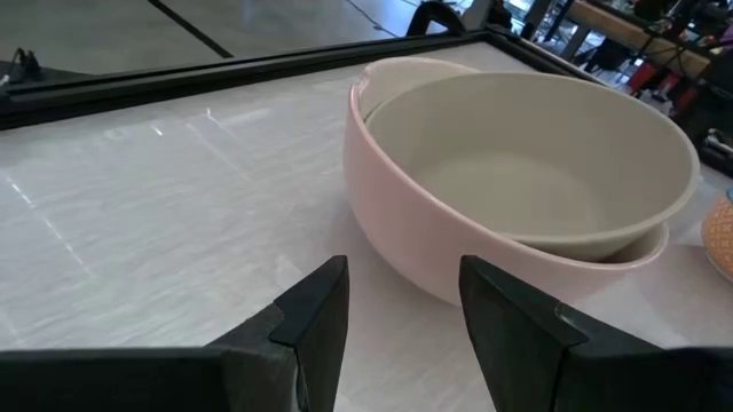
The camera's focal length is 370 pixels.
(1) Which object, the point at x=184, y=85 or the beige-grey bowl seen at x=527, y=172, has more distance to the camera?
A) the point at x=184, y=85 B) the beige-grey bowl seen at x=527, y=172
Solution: A) the point at x=184, y=85
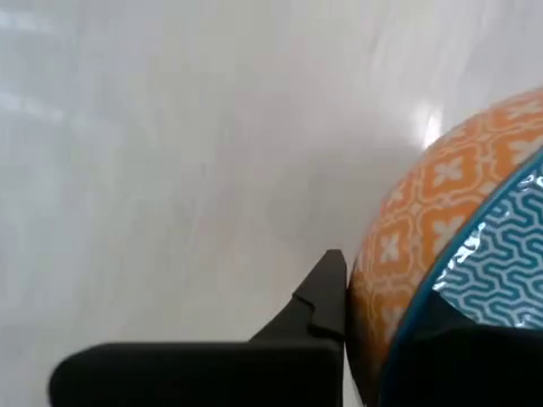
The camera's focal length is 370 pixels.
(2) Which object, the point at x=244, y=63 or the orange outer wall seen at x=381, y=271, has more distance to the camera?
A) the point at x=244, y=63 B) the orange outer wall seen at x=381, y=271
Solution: A) the point at x=244, y=63
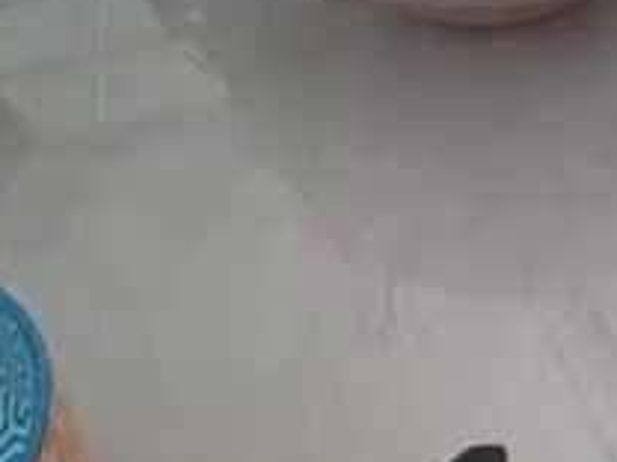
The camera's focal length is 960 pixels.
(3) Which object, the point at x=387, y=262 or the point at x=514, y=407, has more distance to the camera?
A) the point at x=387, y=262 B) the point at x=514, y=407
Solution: A) the point at x=387, y=262
